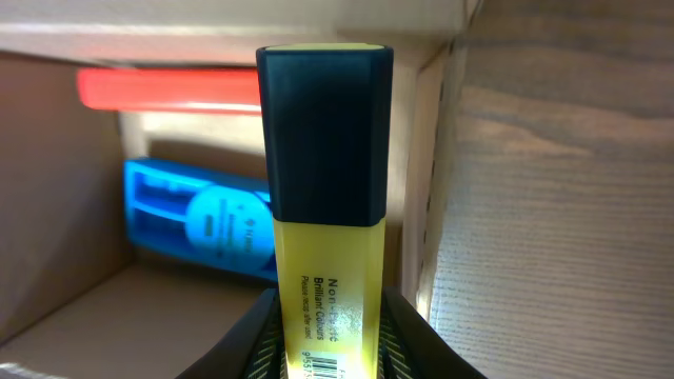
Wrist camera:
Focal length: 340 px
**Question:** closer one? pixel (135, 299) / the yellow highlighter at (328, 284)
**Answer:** The yellow highlighter at (328, 284)

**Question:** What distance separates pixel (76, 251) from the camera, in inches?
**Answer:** Approximately 7.6 in

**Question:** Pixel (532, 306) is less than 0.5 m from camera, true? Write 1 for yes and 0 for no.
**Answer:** 1

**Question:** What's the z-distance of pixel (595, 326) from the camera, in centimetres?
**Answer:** Approximately 19.8 cm

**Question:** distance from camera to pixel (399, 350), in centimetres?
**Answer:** Approximately 6.8 cm

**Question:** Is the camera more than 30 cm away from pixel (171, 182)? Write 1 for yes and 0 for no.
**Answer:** 0

